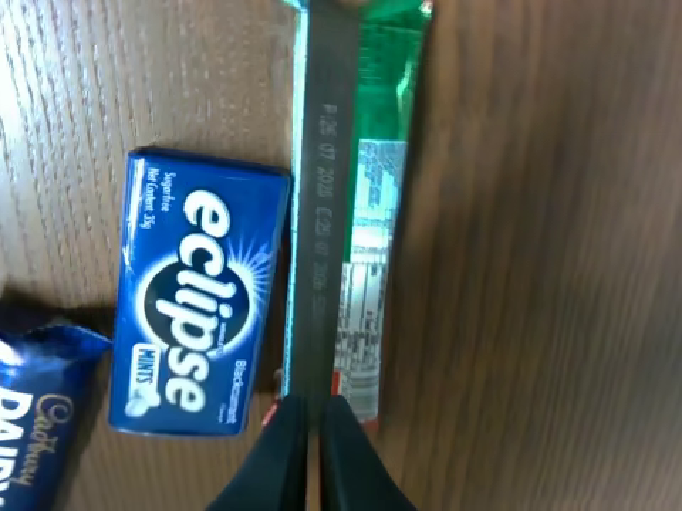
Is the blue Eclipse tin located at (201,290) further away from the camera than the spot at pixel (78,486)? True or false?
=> False
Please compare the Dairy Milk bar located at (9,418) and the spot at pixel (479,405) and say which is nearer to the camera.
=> Going with the Dairy Milk bar located at (9,418).
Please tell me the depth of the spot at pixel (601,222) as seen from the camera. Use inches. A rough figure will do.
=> Maybe 7in.
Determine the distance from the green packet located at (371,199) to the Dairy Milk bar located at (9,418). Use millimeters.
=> Around 117mm.
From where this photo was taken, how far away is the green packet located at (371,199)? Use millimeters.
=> 121mm from the camera.
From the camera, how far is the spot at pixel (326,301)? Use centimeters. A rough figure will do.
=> 13cm.
